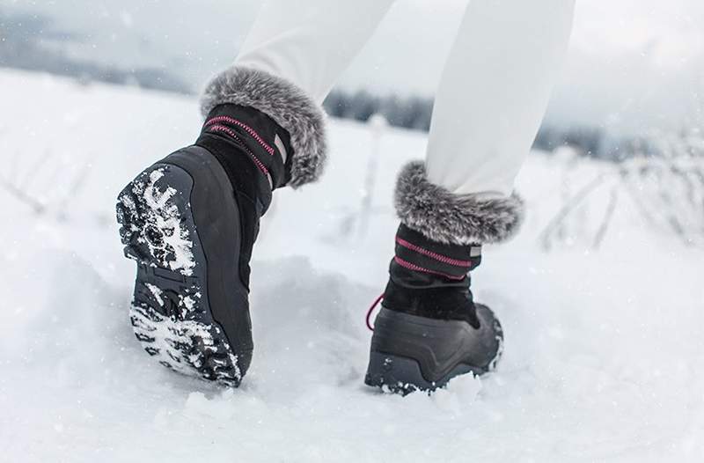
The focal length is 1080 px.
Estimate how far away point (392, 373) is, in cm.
130.3
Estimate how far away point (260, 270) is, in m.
1.518
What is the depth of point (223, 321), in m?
1.191
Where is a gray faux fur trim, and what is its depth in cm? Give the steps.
Pixel: (453, 211)
Endpoints: (395, 194), (517, 229)
Size in pixels = sqrt((517 - 395)**2 + (229 - 194)**2) = 127 px
Physical size ~ 15.4 cm
Distance from the camera = focal length * physical size / size in pixels = 1080 * 15.4 / 127 = 131.0 cm
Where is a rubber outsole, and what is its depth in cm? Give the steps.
Pixel: (173, 276)
Endpoints: (143, 171), (200, 377)
Size in pixels = sqrt((200 - 143)**2 + (377 - 171)**2) = 214 px
Physical size ~ 23.2 cm
Distance from the camera = focal length * physical size / size in pixels = 1080 * 23.2 / 214 = 117.1 cm
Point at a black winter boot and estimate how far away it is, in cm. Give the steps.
Pixel: (215, 221)
Endpoints: (165, 363), (265, 73)
Size in pixels = sqrt((265 - 165)**2 + (363 - 73)**2) = 307 px
Physical size ~ 34.0 cm
Distance from the camera = focal length * physical size / size in pixels = 1080 * 34.0 / 307 = 119.6 cm
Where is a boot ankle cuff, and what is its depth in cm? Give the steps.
Pixel: (279, 111)
Endpoints: (223, 70), (326, 156)
Size in pixels = sqrt((326 - 223)**2 + (156 - 70)**2) = 134 px
Physical size ~ 15.8 cm
Distance from the camera = focal length * physical size / size in pixels = 1080 * 15.8 / 134 = 127.3 cm
